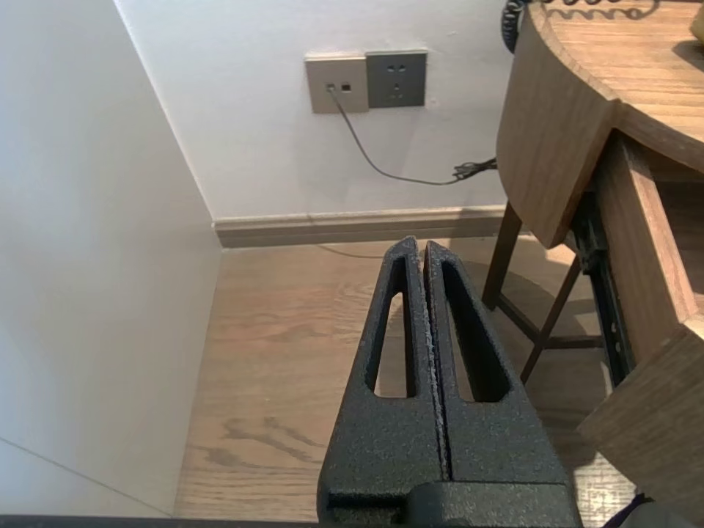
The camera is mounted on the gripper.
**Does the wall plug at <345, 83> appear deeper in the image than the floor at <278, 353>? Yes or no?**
No

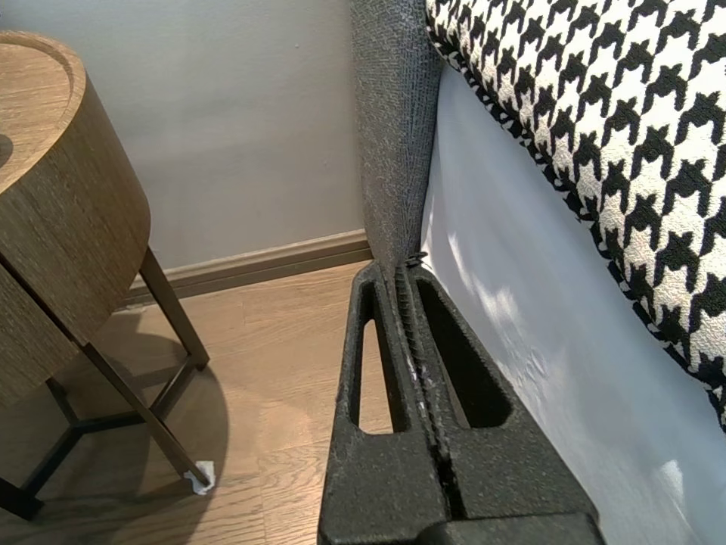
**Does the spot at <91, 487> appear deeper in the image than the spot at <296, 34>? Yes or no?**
Yes

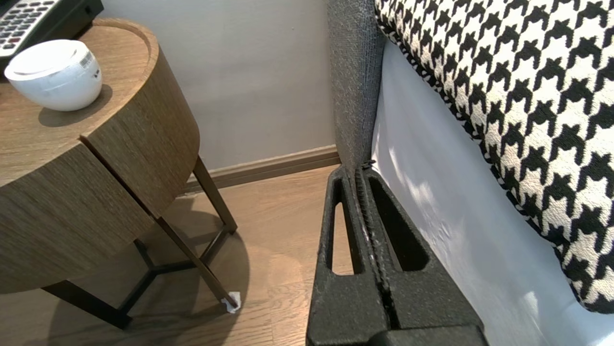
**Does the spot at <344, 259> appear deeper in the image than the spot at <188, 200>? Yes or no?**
No

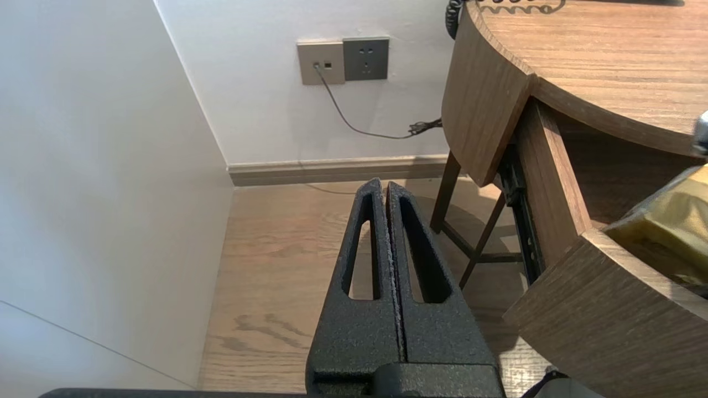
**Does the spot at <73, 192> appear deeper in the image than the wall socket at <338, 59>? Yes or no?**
No

